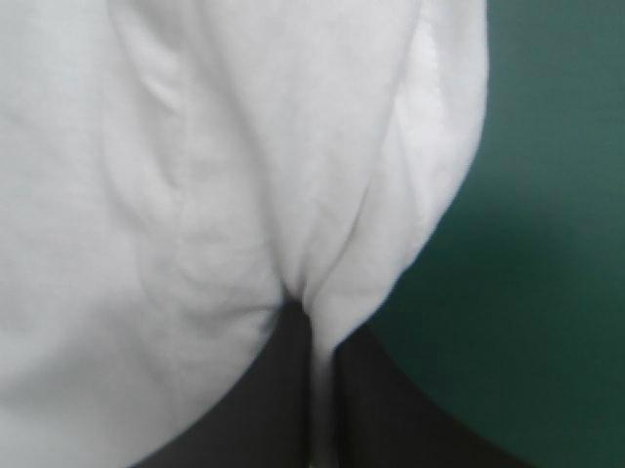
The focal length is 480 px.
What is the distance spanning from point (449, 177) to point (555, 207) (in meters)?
0.024

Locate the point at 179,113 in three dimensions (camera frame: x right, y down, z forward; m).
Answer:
(-0.029, -0.021, 0.105)

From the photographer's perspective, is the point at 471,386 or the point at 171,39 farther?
the point at 471,386

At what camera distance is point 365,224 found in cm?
10.3

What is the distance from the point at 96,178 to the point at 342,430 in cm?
7.7

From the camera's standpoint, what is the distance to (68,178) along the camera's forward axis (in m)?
0.112

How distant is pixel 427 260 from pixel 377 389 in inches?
1.54

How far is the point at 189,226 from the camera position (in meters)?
0.110

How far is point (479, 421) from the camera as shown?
12.5 centimetres

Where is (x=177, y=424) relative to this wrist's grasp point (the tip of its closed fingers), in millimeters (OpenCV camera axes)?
(-37, 24, 6)

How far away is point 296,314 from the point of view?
0.109m

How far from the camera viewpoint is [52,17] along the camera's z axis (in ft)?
0.334

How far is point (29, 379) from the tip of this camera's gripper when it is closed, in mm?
74

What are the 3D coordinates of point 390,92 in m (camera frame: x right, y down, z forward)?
(0.016, -0.024, 0.097)

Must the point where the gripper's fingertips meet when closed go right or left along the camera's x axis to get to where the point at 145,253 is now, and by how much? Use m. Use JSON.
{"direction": "left", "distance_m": 0.040}

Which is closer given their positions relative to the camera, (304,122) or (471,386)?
(304,122)

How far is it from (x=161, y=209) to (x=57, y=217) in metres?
0.026

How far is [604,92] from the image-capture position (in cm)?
9.5

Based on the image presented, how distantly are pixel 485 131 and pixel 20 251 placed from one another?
109mm

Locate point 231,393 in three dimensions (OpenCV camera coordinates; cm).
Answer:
(-1.3, 3.0, 8.0)

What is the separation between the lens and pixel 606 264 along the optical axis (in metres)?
0.108

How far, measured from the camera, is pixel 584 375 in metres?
0.118

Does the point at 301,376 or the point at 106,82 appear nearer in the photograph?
the point at 301,376

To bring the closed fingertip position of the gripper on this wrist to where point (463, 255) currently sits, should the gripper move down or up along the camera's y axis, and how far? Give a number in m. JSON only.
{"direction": "up", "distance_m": 0.022}

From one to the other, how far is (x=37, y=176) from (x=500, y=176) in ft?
0.338
